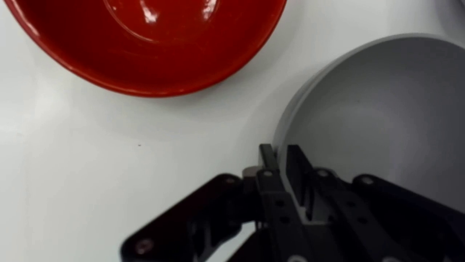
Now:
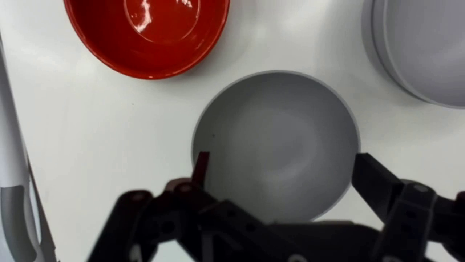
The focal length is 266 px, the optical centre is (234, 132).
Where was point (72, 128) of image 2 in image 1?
[42, 204]
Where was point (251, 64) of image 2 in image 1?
[304, 51]
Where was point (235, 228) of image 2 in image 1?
on the gripper
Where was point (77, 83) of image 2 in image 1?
[40, 130]
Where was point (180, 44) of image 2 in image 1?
[199, 38]
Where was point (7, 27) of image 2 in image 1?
out of view
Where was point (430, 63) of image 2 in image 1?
out of view
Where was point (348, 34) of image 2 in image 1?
out of view
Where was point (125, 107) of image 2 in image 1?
[126, 151]
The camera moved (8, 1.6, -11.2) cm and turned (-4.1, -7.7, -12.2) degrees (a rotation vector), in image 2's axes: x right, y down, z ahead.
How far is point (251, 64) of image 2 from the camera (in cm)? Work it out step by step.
Match in image 1: (304, 51)
Lens distortion: small
Without the rotation = (304, 51) rotated by (4.1, 7.7, 12.2) degrees = (365, 47)
Disparity in x = 365 - 251 = 114 px
Pixels from centre = 365 - 234 = 131 px
Depth = (focal length · move right - pixels from centre · move ahead) / disparity = (266 · 8 - 131 · (-11.2)) / 114 = (2128 - (-1467.2)) / 114 = 3595.2 / 114 = 31.5 cm
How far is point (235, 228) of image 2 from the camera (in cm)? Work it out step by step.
Match in image 1: it moves with the camera, so can't triangulate
Estimated depth ≈ 8.4 cm
